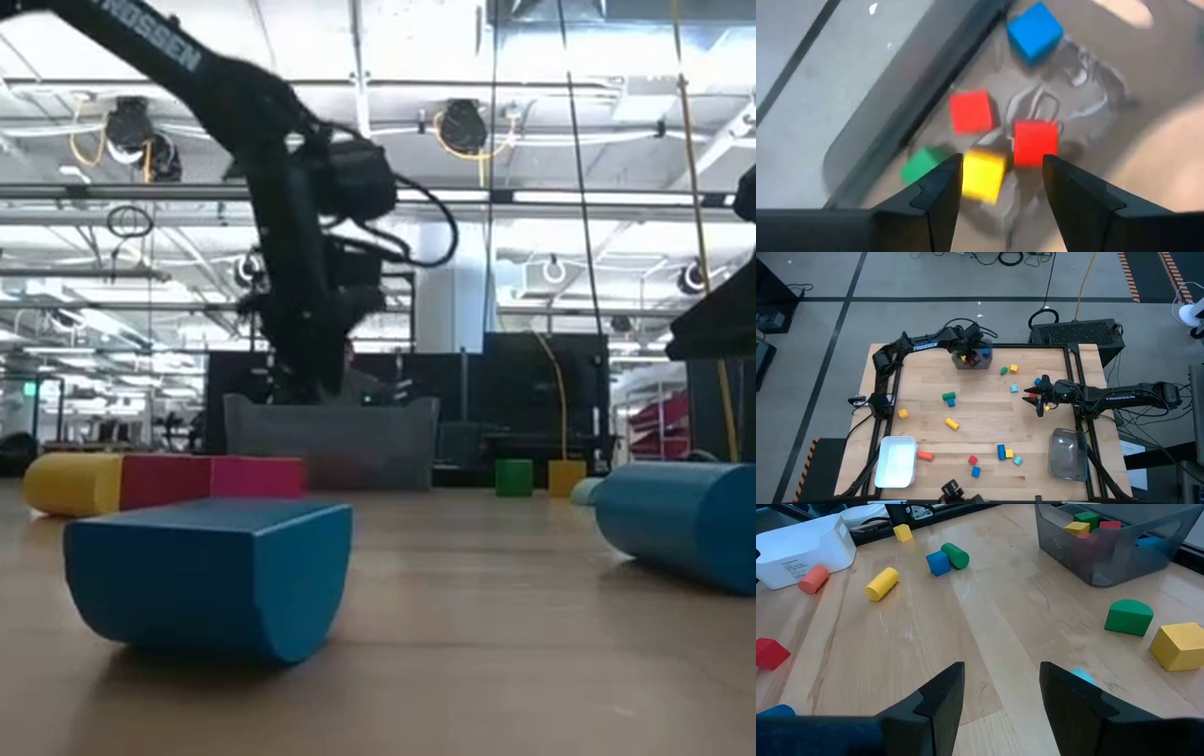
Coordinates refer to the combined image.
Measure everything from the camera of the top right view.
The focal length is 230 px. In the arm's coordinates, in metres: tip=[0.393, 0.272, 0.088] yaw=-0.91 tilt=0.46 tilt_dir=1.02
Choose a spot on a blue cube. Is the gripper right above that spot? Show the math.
Blue cube: at (1035, 31)
Spot straight below the gripper: (1009, 160)
Gap right in the image ≈ 0.019 m
Gap up in the image ≈ 0.091 m
Image right, in the arm's axes = (cos(yaw), sin(yaw)) = (cos(-0.91), sin(-0.91)) = (0.614, -0.790)
Image up, in the arm's axes = (-sin(yaw), cos(yaw)) = (0.790, 0.614)
Move = gap right * image right + gap up * image up = 0.019 * (0.614, -0.790) + 0.091 * (0.790, 0.614) = (0.084, 0.041) m
Goal = tip + move = (0.393, 0.272) + (0.084, 0.041) = (0.477, 0.313) m
Distance to move = sqrt(0.084^2 + 0.041^2) = 0.093 m
Lined up (within 0.02 m)? 0.093 >= 0.02, so no
